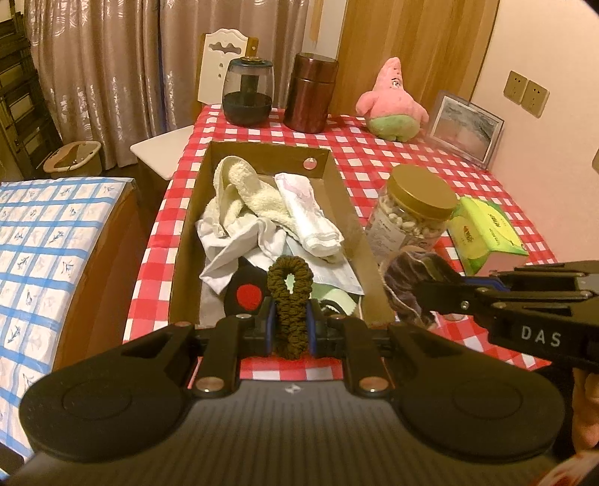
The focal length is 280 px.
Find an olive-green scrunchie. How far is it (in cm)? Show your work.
Location: (290, 295)
Edge pixels: (284, 357), (291, 256)
Apparent span = √((291 − 284)² + (357 − 256)²) = 101 px
Real span ≈ 6.1 cm
Depth = focal length × real span ÷ apparent span = 280 × 6.1 ÷ 101 = 16.9 cm
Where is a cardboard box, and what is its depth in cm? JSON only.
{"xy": [187, 224], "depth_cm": 29.9}
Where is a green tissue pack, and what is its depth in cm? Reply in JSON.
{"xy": [483, 231], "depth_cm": 34.6}
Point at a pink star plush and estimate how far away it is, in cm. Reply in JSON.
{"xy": [393, 101], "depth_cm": 62.3}
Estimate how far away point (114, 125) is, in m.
1.470
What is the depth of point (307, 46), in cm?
110.4
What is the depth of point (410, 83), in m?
0.712
